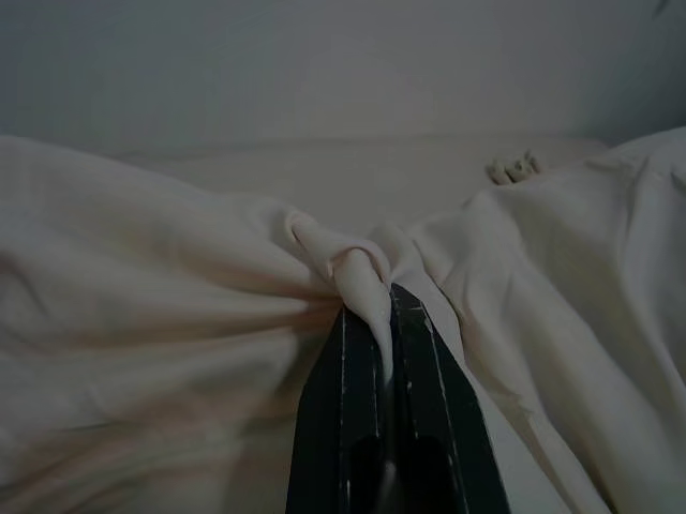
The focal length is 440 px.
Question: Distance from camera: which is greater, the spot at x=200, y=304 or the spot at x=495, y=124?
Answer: spot at x=495, y=124

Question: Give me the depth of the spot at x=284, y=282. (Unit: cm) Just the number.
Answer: 11.0

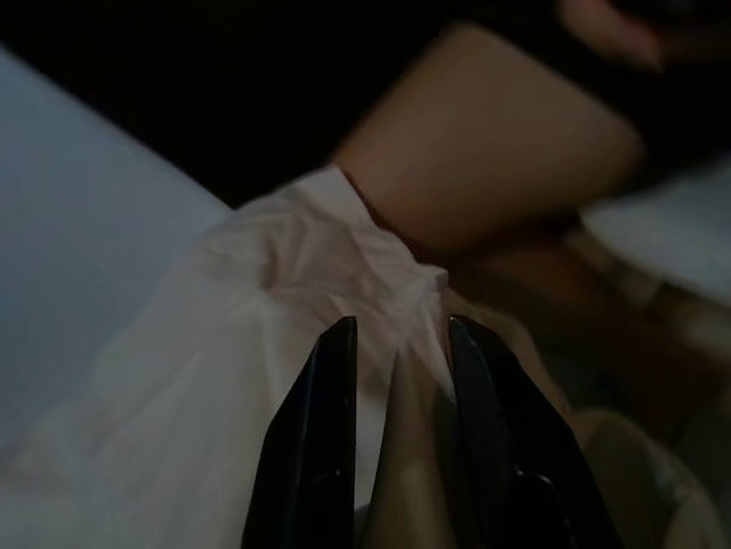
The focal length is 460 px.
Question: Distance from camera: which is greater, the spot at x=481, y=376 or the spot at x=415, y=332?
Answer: spot at x=415, y=332

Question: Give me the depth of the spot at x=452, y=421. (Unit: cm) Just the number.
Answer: 9.9

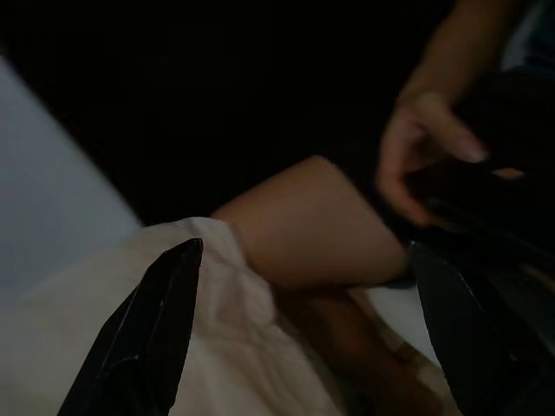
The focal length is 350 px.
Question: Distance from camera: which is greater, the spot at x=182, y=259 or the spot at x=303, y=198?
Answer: spot at x=303, y=198

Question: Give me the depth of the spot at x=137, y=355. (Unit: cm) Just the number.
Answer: 6.8

